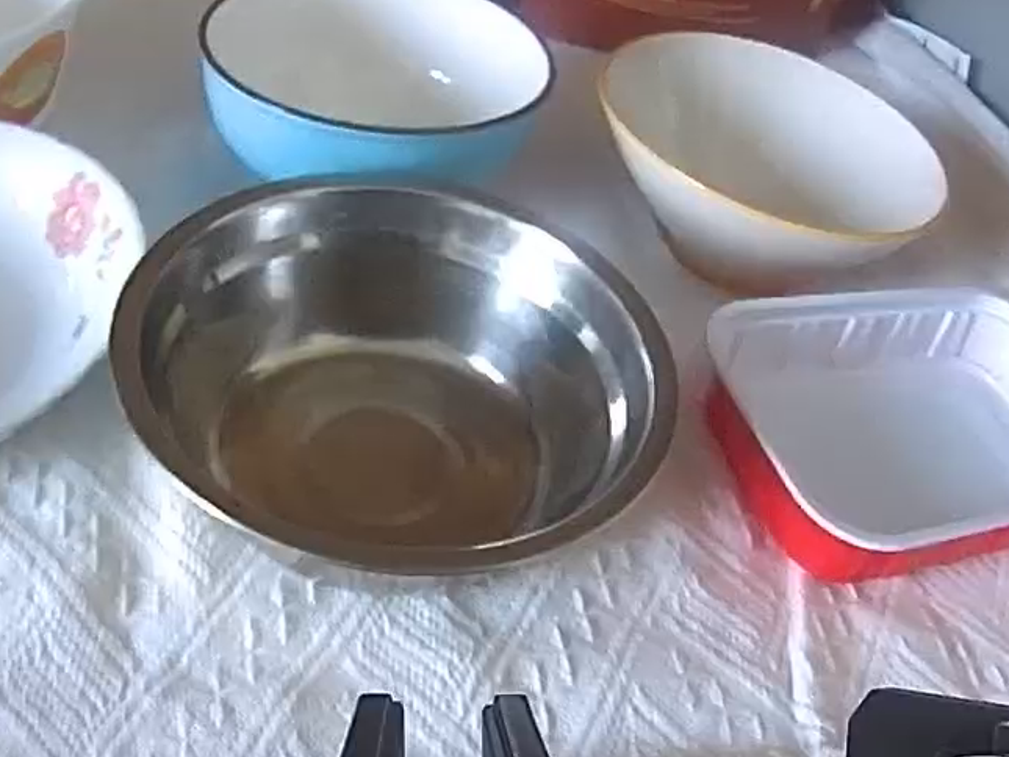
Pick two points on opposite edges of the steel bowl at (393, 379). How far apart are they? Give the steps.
Actual span: about 16.5 cm
Opposite edges: (113, 366), (674, 392)
Apparent span = sqrt((674 - 113)^2 + (392 - 366)^2) = 562 px
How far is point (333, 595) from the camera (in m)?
0.34
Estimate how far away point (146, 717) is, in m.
0.30
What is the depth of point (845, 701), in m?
0.34
